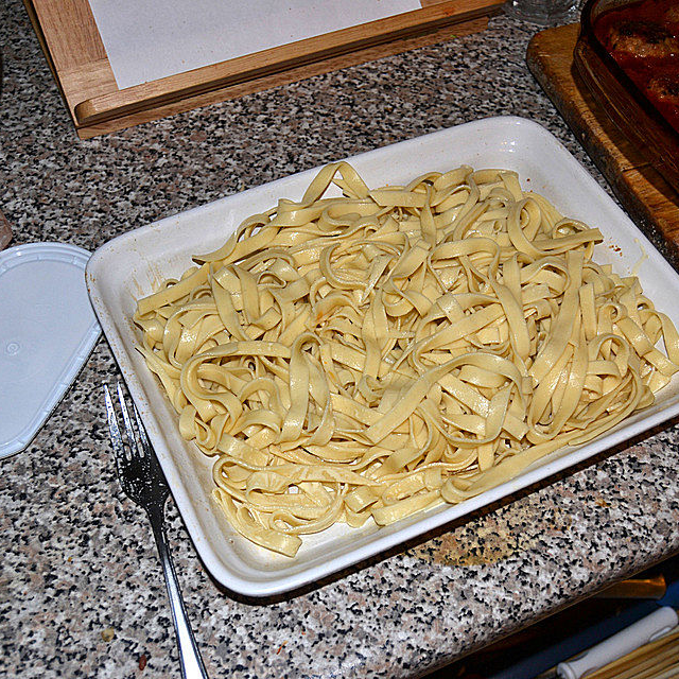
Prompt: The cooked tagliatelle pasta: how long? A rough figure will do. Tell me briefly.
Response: 299 millimetres end to end.

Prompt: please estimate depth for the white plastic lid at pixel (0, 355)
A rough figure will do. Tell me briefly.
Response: Close to 608 millimetres.

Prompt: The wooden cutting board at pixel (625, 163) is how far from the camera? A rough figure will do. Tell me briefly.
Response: Depth: 697 millimetres.

